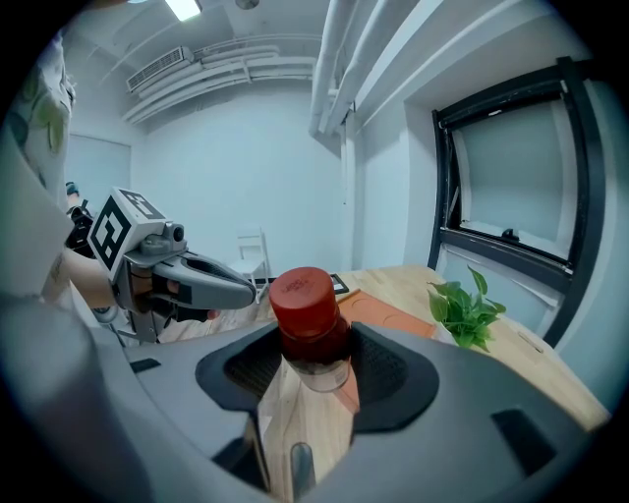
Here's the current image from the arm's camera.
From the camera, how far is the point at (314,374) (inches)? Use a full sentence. Measured from the camera, the point at (314,374) is 3.6 in away.
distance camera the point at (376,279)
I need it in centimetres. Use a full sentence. The distance from the camera to the point at (376,279) is 66.4 cm.
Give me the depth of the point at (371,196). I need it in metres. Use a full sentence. In camera coordinates, the point at (371,196) has a depth of 1.392 m.
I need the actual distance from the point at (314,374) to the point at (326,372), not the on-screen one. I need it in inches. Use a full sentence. The point at (314,374) and the point at (326,372) sit about 0.4 in from each other.
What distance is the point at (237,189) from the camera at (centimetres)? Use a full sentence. Relative to the camera, the point at (237,189) sits at a depth of 166.0 cm.
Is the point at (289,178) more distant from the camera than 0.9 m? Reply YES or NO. YES
